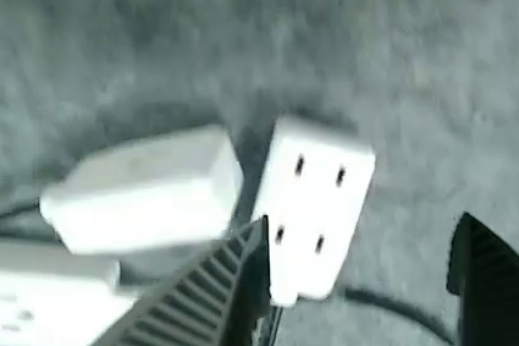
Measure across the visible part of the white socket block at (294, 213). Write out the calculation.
True size ≈ 3.0 cm
Endpoints: (256, 204), (354, 229)
Apparent size = sqrt((354 - 256)^2 + (229 - 204)^2) = 101 px
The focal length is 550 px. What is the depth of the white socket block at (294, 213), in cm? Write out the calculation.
Depth = focal length * true size / apparent size = 550 * 3.0 / 101 = 16.3 cm
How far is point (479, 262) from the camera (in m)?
0.109
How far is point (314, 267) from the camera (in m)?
0.166
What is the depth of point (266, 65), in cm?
16.6
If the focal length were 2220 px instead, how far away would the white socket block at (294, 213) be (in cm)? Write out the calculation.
Depth = focal length * true size / apparent size = 2220 * 3.0 / 101 = 65.9 cm
